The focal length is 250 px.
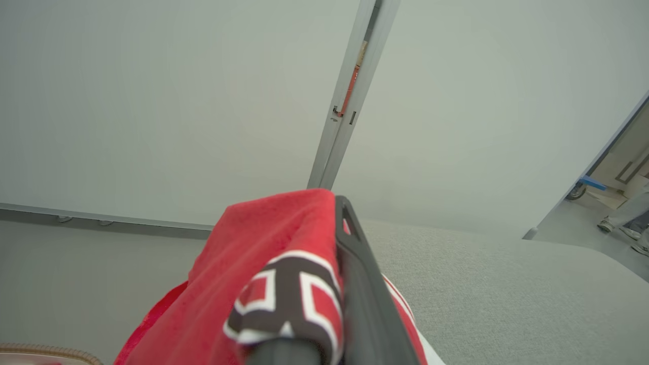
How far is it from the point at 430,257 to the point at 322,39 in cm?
49.4

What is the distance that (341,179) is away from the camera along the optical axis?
28.86 inches

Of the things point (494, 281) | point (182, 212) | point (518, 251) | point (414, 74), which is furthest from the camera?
point (182, 212)

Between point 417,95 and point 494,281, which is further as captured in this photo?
point 417,95

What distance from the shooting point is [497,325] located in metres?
0.328

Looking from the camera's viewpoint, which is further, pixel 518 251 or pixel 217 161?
pixel 217 161

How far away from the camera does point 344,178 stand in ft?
2.405

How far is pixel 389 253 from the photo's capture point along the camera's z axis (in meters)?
0.413

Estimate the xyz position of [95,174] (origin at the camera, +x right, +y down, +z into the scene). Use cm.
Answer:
(-56.4, -2.0, 59.6)

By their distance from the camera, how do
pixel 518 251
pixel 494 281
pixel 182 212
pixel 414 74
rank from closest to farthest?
pixel 494 281 < pixel 518 251 < pixel 414 74 < pixel 182 212

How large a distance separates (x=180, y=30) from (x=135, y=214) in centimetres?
49.6

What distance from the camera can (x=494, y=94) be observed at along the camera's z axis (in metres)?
0.667

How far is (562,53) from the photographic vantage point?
2.072ft

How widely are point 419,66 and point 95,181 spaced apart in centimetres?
85.3

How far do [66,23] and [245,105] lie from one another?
0.358 m

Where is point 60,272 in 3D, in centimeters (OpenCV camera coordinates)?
(-62.6, 21.7, 56.0)

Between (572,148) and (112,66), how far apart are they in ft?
4.388

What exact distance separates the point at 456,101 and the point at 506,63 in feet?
0.497

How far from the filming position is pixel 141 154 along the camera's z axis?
593 mm

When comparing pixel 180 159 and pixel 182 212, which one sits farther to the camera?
pixel 182 212

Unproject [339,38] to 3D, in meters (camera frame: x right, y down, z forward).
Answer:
(0.037, -0.318, 0.543)

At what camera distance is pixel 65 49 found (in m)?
0.457

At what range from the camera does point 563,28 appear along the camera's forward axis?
1.957 feet
